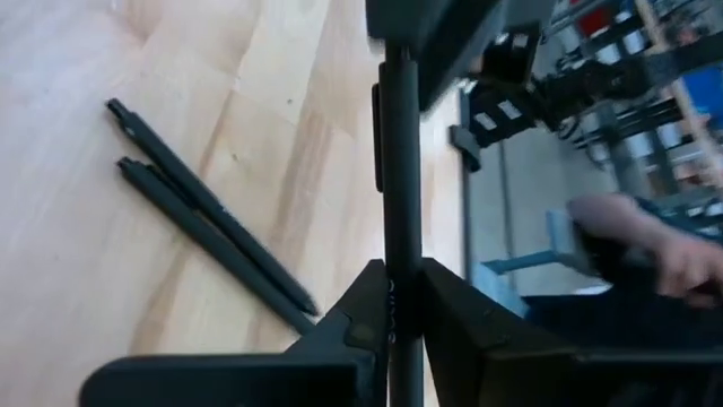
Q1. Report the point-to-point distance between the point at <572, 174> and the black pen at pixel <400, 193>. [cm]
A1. 377.6 centimeters.

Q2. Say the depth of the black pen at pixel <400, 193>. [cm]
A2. 8.9 centimeters.

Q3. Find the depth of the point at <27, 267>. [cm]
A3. 13.0 centimeters.

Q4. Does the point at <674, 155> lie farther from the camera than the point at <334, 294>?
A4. Yes.

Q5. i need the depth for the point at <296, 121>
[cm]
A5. 23.8 centimeters.

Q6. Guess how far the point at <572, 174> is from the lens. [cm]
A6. 333.9 centimeters.

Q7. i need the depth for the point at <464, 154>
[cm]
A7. 38.0 centimeters.

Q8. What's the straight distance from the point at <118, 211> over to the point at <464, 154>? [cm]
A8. 31.3 centimeters.

